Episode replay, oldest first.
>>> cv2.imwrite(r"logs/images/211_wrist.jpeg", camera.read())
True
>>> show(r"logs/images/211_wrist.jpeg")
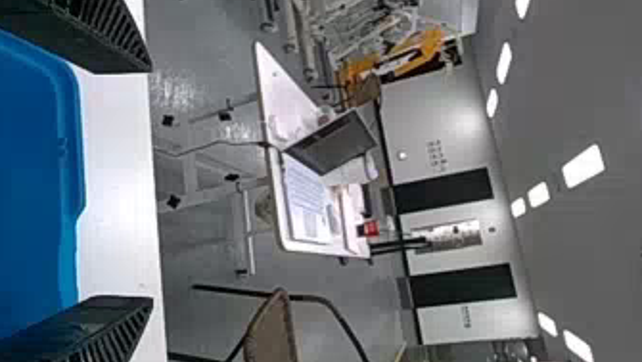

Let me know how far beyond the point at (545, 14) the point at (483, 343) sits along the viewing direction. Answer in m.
3.93 m
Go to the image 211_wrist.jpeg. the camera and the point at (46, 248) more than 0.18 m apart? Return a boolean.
true
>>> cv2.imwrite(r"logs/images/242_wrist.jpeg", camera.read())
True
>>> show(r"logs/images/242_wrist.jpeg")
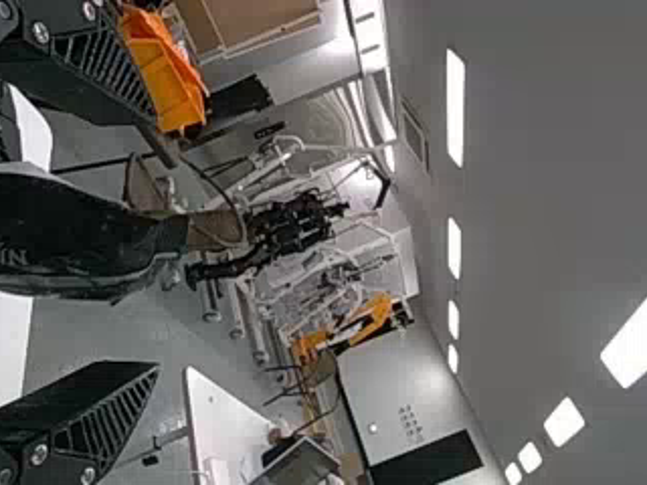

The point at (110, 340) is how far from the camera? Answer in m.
2.08 m
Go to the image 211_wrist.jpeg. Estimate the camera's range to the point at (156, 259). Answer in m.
0.48 m
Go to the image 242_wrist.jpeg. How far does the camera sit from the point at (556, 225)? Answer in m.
3.33 m
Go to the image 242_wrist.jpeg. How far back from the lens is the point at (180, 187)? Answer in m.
3.97 m
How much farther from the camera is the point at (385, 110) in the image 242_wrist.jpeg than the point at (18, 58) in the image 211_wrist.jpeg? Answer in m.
5.48 m
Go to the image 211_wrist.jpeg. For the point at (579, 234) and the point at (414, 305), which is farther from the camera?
the point at (414, 305)
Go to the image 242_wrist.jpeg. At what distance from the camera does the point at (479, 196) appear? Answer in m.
4.57 m
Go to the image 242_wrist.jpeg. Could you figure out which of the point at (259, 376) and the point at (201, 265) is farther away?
the point at (259, 376)
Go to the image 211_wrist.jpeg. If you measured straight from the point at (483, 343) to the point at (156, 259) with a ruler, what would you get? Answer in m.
9.76 m
